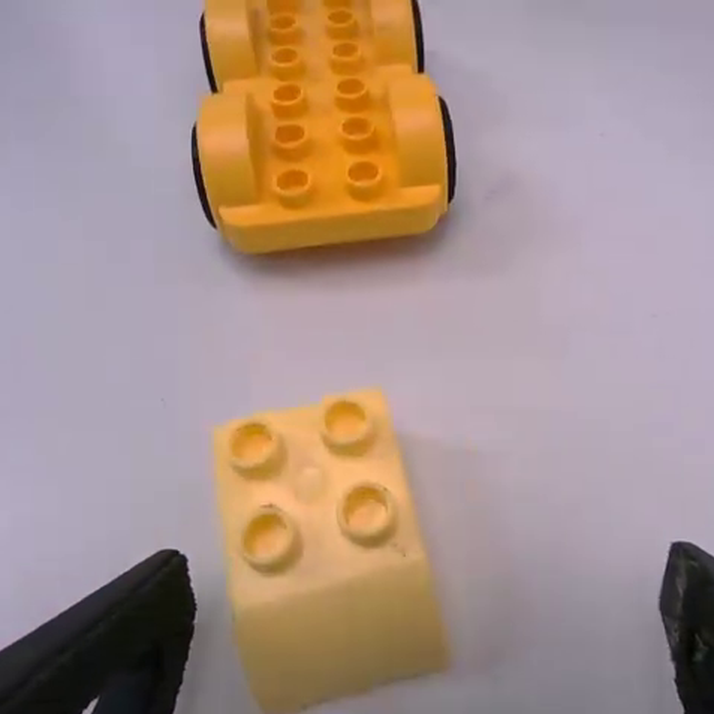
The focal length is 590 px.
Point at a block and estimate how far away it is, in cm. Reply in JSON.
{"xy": [336, 614], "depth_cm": 9.0}
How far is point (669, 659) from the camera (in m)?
0.105
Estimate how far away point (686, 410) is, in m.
0.130
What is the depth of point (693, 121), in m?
0.181
